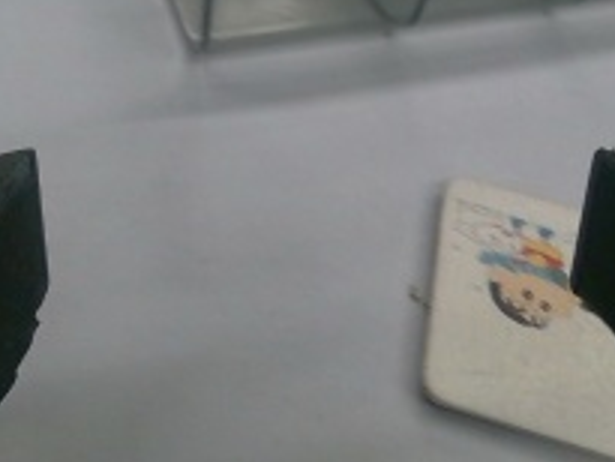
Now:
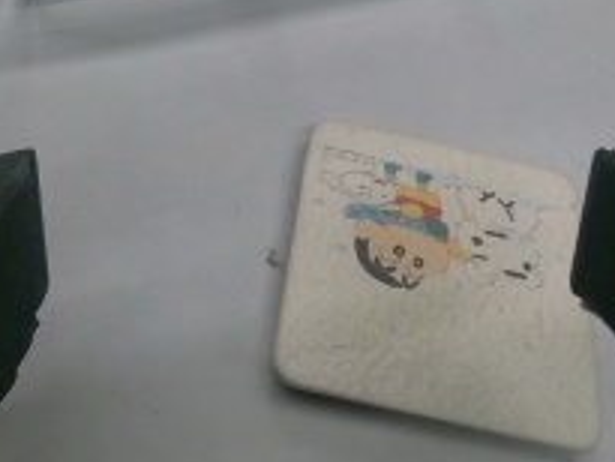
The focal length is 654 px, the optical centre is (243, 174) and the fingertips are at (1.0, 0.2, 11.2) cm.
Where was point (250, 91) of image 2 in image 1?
[386, 148]
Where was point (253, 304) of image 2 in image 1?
[400, 332]
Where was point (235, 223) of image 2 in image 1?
[380, 261]
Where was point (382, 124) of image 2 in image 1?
[506, 183]
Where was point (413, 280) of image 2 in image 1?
[541, 320]
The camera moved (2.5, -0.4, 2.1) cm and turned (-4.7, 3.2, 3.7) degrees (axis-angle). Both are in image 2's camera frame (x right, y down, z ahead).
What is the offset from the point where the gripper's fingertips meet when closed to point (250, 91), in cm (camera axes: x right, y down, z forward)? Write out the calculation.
Same point in image 1: (386, 148)
Lens distortion: small
With the camera's turn undone = (386, 148) rotated by (4.7, -3.2, -3.7) degrees = (345, 87)
Disparity in x = 345 - 250 = 95 px
Pixels from centre = 345 - 243 = 102 px
Depth = (focal length * move right - pixels from centre * move ahead) / disparity = (654 * 2.5 - 102 * 2.1) / 95 = (1635 - 214.2) / 95 = 1420.8 / 95 = 15.0 cm
Right of the camera = (x - centre x) * depth / focal length = (250 - 243) * 15.0 / 654 = 0.2 cm
Down from the camera = (y - centre y) * depth / focal length = (91 - 174) * 15.0 / 654 = -1.9 cm
Offset = (right, down, depth) - fingertips = (0.2, -1.9, 15.0) - (1.0, 0.2, 11.2) = (-0.8, -2.1, 3.8) cm
Between the fingers? no
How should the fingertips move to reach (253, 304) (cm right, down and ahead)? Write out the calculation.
Same point in image 1: (400, 332)
Lens distortion: small
With the camera's turn undone = (400, 332) rotated by (4.7, -3.2, -3.7) degrees = (368, 266)
Disparity in x = 368 - 253 = 115 px
Pixels from centre = 368 - 243 = 125 px
Depth = (focal length * move right - pixels from centre * move ahead) / disparity = (654 * 2.5 - 125 * 2.1) / 115 = (1635 - 262.5) / 115 = 1372.5 / 115 = 11.9 cm
Right of the camera = (x - centre x) * depth / focal length = (253 - 243) * 11.9 / 654 = 0.2 cm
Down from the camera = (y - centre y) * depth / focal length = (304 - 174) * 11.9 / 654 = 2.4 cm
Offset = (right, down, depth) - fingertips = (0.2, 2.4, 11.9) - (1.0, 0.2, 11.2) = (-0.8, 2.2, 0.7) cm
Between the fingers? no
